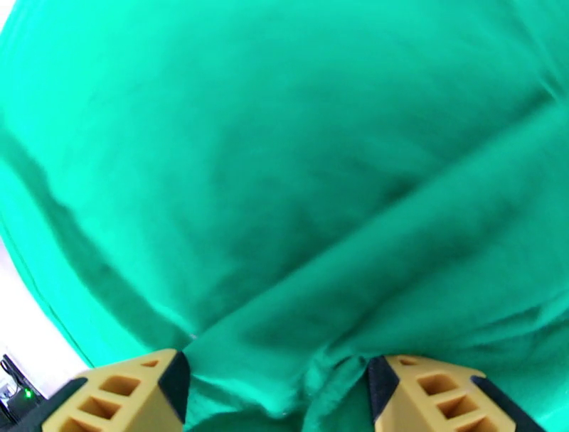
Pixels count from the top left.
Input: Please report the distance between the lens and the spot at pixel x=288, y=185. [mm] Answer in JSON.
Output: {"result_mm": 81}
Input: distance camera the spot at pixel x=147, y=217
[mm] Answer in JSON.
Output: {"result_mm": 97}
Input: The spot at pixel x=286, y=104 is how far from the camera, in mm? Answer in JSON.
Output: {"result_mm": 77}
Input: What's the distance from my viewpoint to the spot at pixel x=282, y=147, in mm? Answer in JSON.
Output: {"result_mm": 79}
Input: Length of the straight line joining the spot at pixel x=387, y=312 and the spot at pixel x=288, y=185, in mm? Answer in JSON.
Output: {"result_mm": 45}
